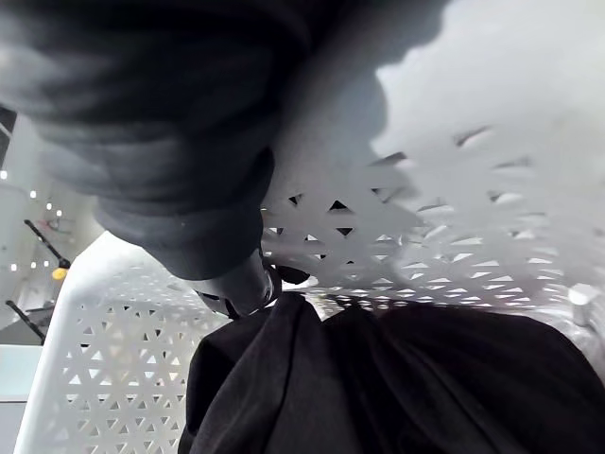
Prompt: What's the distance from my viewpoint to pixel <372, 168>?
A: 1.0 cm
B: 1.9 cm
C: 6.6 cm
D: 3.5 cm
Response: C

Prompt: What distance separates pixel <107, 439> from the camera?
A: 18.6 cm
B: 6.5 cm
C: 13.1 cm
D: 9.2 cm
Response: A

Prompt: How far does the camera sit from pixel <363, 270>?
A: 22.6 cm
B: 11.6 cm
C: 6.0 cm
Response: B

Prompt: For this image, determine the depth of pixel <566, 211>.
A: 7.3 cm
B: 4.4 cm
Response: A

Prompt: Of pixel <204, 243> and pixel <591, 250>, which sits deeper in the scene?
A: pixel <591, 250>
B: pixel <204, 243>
Response: A

Prompt: How far is it from pixel <107, 439> over to pixel <204, 243>?
A: 42.7 cm
B: 20.7 cm
Response: B

